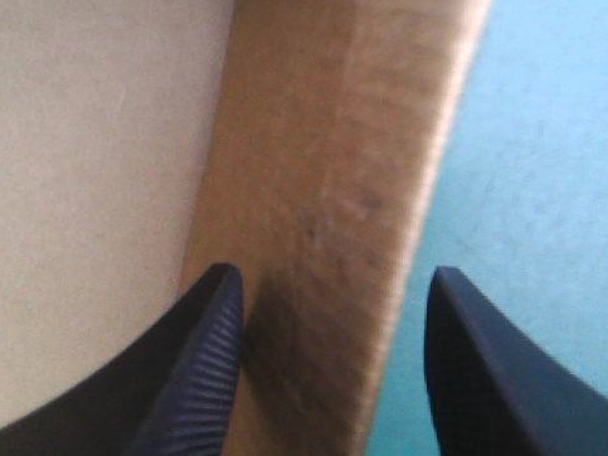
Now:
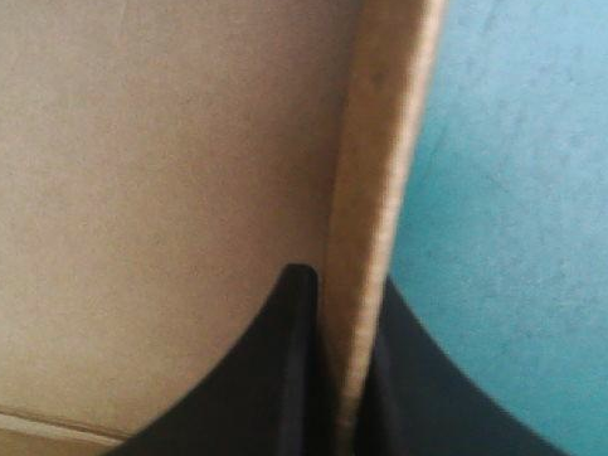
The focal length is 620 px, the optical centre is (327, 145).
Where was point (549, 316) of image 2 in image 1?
hidden
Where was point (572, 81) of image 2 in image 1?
[534, 153]
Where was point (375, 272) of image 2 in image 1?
moved
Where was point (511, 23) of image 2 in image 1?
[479, 101]
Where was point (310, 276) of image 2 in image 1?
on the gripper
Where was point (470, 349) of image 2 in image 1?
hidden
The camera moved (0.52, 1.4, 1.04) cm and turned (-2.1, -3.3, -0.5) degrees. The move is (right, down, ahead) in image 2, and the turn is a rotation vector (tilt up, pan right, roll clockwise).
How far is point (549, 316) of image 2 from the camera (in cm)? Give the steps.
Same point in image 1: hidden, so can't triangulate
Depth by eye ≈ 18.3 cm
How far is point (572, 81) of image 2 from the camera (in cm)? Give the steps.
Same point in image 1: (534, 153)
Lens distortion: small
Corrected for the turn = (534, 153) rotated by (2.1, 3.3, 0.5) degrees = (575, 132)
Disparity in y = 132 − 81 = 51 px
Pixels from centre = 132 − 145 = -13 px
Depth = (focal length × move down − pixels from centre × move ahead) / disparity = (620 × 1.4 − (-13) × 1.04) / 51 = (868 − (-13.52)) / 51 = 881.52 / 51 = 17.3 cm
